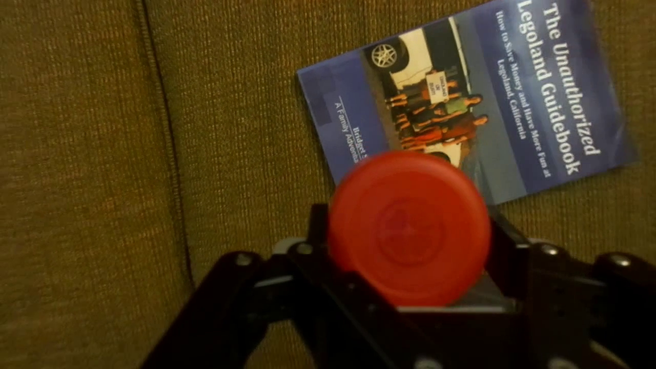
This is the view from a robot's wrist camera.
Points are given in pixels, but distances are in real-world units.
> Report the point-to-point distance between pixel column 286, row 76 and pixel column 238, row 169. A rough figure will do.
89 mm
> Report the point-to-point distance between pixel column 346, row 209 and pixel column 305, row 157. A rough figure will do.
185 mm
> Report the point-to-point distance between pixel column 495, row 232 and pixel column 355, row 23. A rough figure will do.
228 mm
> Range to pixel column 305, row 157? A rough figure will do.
319 mm
